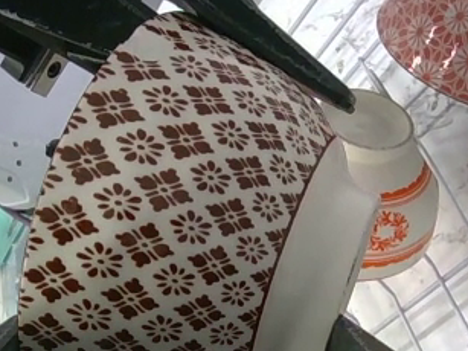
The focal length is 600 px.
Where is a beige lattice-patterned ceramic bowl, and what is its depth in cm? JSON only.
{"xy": [205, 217], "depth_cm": 11.9}
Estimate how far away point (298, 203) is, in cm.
12.8
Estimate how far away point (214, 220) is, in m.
0.119
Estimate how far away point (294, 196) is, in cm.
12.8
